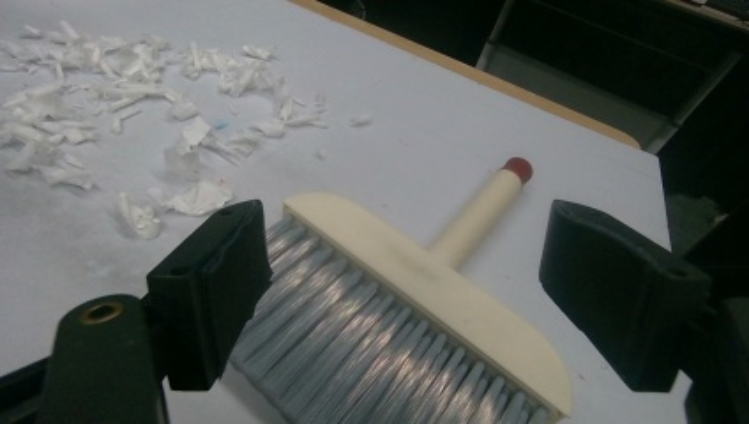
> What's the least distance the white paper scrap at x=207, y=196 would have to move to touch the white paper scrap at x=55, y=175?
2.9cm.
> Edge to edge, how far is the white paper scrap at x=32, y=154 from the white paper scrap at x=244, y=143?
9.7cm.
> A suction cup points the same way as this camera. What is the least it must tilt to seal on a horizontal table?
47°.
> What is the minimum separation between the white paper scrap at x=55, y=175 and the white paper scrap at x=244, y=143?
8.2cm.
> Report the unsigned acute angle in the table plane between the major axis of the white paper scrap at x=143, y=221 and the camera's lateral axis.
37°.
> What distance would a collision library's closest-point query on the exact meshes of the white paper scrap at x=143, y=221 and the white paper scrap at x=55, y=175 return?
1.8cm.
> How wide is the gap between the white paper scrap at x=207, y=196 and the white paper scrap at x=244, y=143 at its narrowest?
3.8cm.
